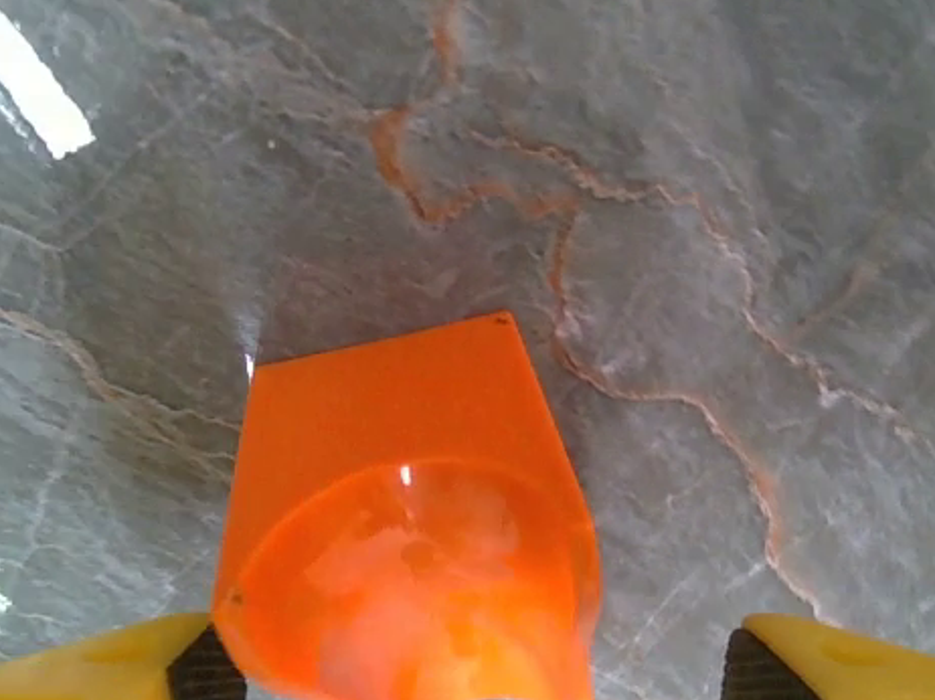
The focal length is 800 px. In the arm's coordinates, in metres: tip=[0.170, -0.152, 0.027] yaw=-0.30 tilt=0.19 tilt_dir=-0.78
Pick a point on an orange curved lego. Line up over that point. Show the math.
Orange curved lego: pixel (411, 557)
Spot straight below the gripper: (479, 639)
Offset right in the picture ≈ -0.007 m
Offset up in the picture ≈ 0.018 m
Picture right, in the arm's axes = (cos(yaw), sin(yaw)) = (cos(-0.30), sin(-0.30)) = (0.955, -0.296)
Picture up, in the arm's axes = (-sin(yaw), cos(yaw)) = (0.296, 0.955)
Move = offset right · picture right + offset up · picture up = -0.007 · (0.955, -0.296) + 0.018 · (0.296, 0.955) = (-0.001, 0.019) m
Target = tip + move = (0.170, -0.152) + (-0.001, 0.019) = (0.169, -0.133) m
Distance to move = √((-0.001)² + 0.019²) = 0.019 m
Lined up already (within 0.02 m)? 0.019 < 0.02, so yes
